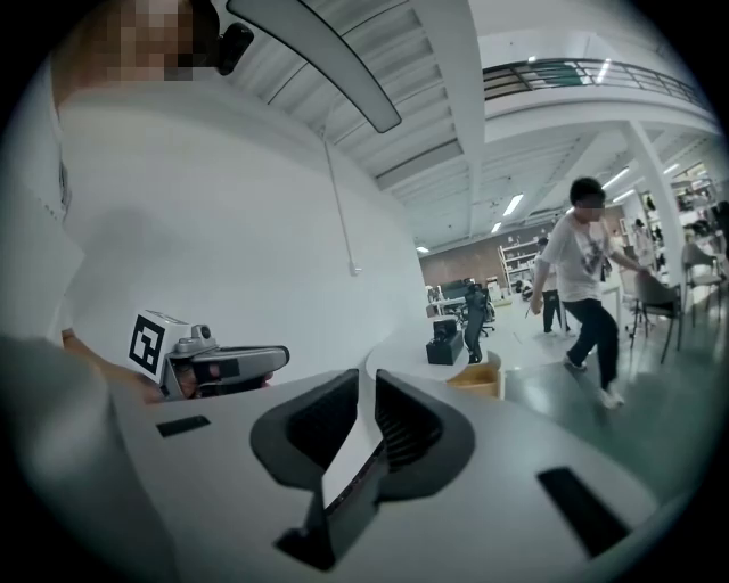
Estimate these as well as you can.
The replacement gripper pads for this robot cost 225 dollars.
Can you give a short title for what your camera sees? Wide-angle view of a busy workshop
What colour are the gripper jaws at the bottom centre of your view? The gripper jaws are black.
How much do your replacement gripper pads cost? The replacement gripper pads cost 225 dollars.
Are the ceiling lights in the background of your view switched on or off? The ceiling lights in the background are switched on.
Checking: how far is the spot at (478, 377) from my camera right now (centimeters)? 81.1 cm
